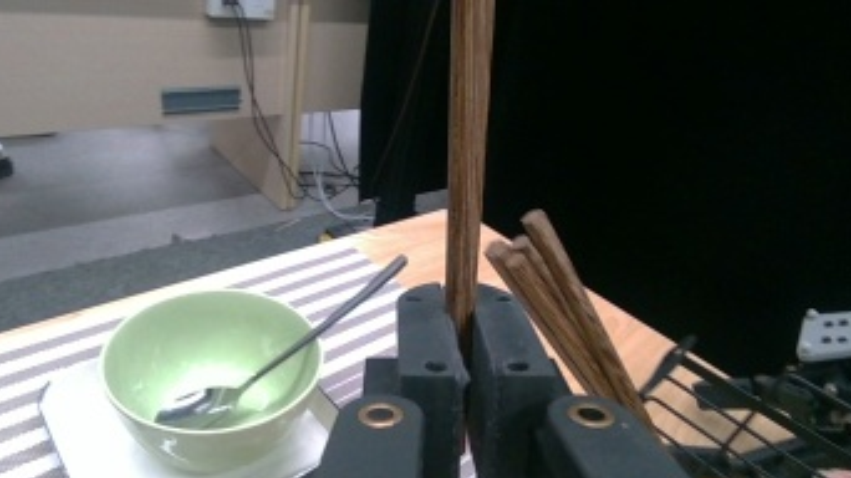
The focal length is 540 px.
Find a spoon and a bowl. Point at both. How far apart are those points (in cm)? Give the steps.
Spoon: at (202, 407), depth ≈ 32.6 cm
Bowl: at (195, 342), depth ≈ 35.8 cm
Offset in the image plane ≈ 4.0 cm
Depth offset = 35.8 − 32.6 = 3.2 cm
Distance = √(offset in the image plane² + depth offset²) = √(4.0² + 3.2²) = 5.1 cm
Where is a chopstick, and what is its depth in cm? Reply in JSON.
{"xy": [531, 262], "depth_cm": 18.2}
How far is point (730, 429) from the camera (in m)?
0.43
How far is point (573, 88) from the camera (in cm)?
109.9
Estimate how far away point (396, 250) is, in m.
0.57
